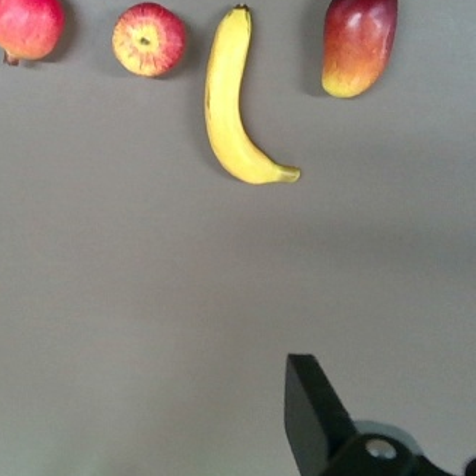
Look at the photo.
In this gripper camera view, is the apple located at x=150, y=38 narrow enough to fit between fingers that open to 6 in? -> Yes.
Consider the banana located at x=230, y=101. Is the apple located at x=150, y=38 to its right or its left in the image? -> Left.
